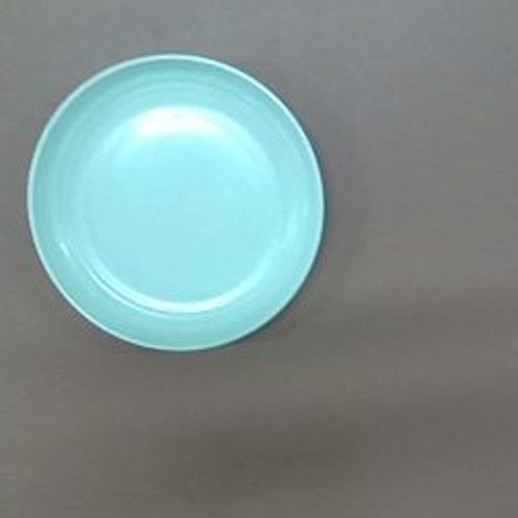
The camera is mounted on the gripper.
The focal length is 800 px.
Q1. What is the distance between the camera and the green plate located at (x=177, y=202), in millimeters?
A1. around 548 millimeters

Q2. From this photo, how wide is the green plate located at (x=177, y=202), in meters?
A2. around 0.196 meters

